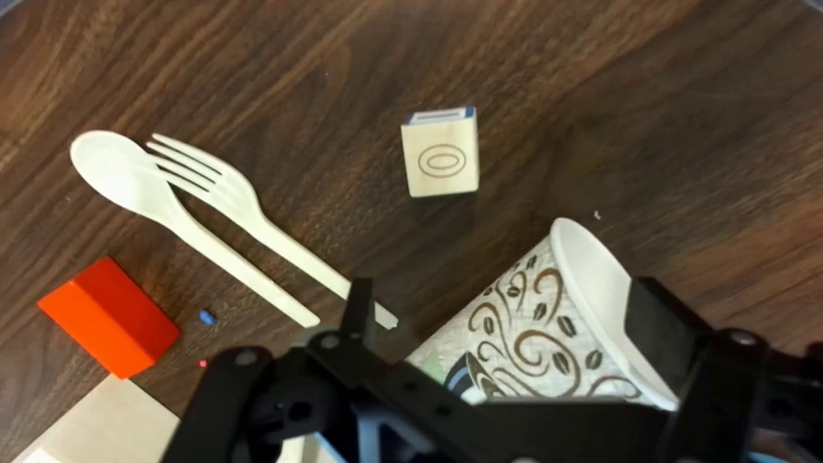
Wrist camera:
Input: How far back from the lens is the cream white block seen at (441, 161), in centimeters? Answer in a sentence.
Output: From the viewpoint of this photo, the cream white block seen at (441, 161) is 19.5 cm away.
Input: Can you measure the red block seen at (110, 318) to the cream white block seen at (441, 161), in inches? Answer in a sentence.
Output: The segment joining the red block seen at (110, 318) and the cream white block seen at (441, 161) has a length of 7.7 in.
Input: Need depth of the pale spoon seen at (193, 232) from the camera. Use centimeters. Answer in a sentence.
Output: The range from the camera to the pale spoon seen at (193, 232) is 24.5 cm.
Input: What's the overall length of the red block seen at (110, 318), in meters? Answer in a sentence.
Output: Based on the photo, the length of the red block seen at (110, 318) is estimated at 0.060 m.
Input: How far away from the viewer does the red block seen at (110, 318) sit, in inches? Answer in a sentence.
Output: Seen from the camera, the red block seen at (110, 318) lies at a depth of 9.8 in.
